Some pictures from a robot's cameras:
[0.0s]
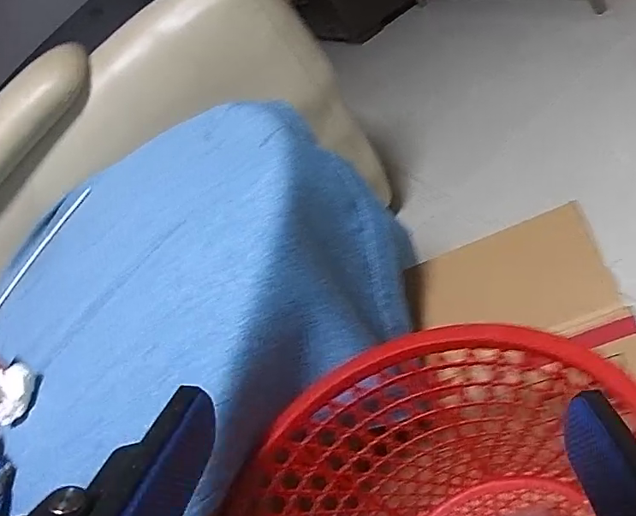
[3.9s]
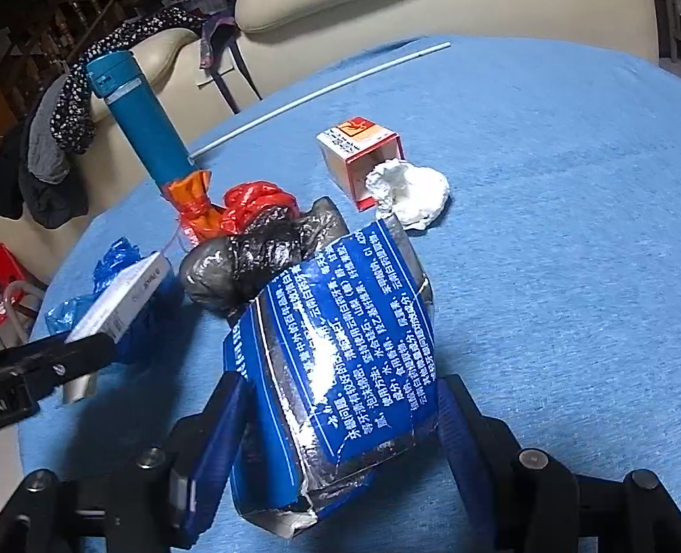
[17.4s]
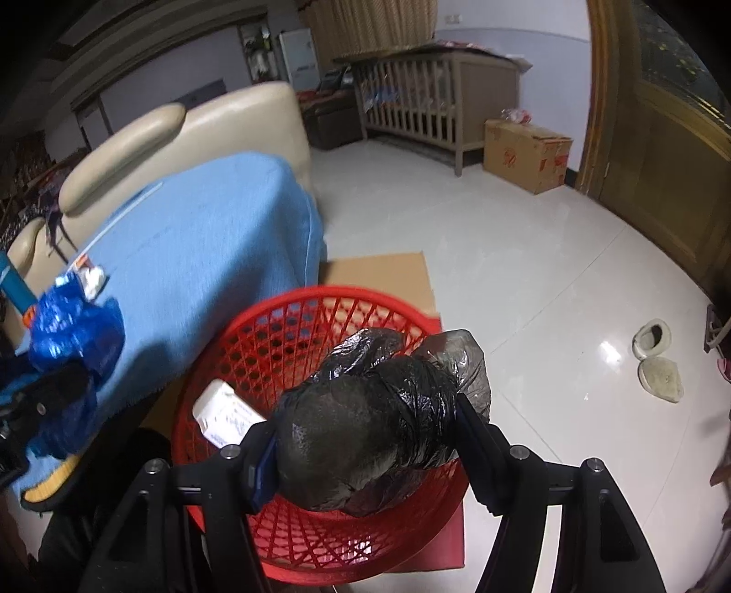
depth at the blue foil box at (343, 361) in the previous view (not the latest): 11.4 cm
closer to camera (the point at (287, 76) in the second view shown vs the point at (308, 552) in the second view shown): the point at (308, 552) in the second view shown
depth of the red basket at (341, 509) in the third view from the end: 30.4 cm
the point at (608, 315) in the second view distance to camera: 17.5 cm
